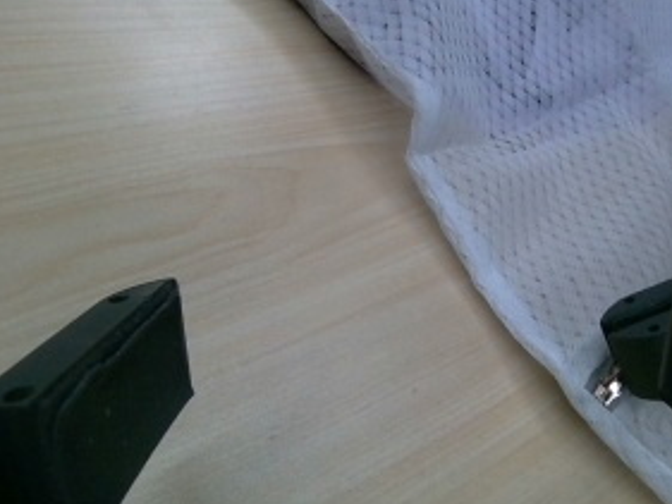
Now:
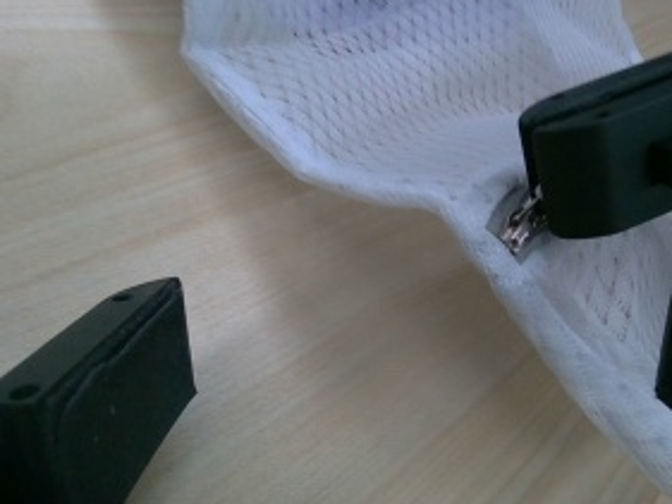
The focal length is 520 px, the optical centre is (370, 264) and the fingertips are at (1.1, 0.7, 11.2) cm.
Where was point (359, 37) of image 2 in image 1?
[531, 134]
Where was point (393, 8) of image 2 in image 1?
[557, 108]
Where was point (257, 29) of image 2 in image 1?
[456, 135]
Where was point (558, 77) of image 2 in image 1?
out of view
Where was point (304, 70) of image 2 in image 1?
[487, 165]
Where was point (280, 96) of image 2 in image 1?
[467, 188]
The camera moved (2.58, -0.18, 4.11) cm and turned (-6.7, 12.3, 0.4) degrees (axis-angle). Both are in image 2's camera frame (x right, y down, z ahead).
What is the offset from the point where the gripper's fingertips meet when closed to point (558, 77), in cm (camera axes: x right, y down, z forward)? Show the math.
Same point in image 1: out of view, so can't triangulate
Estimated depth ≈ 22.5 cm
Right of the camera = (x − centre x) × depth ÷ focal length = (558 − 370) × 22.5 ÷ 520 = 8.1 cm
Down from the camera = (y − centre y) × depth ÷ focal length = (77 − 264) × 22.5 ÷ 520 = -8.1 cm
From the fingertips = (right, down, depth) − fingertips = (8.1, -8.1, 22.5) − (1.1, 0.7, 11.2) = (7.0, -8.8, 11.3) cm
Between the fingers? no
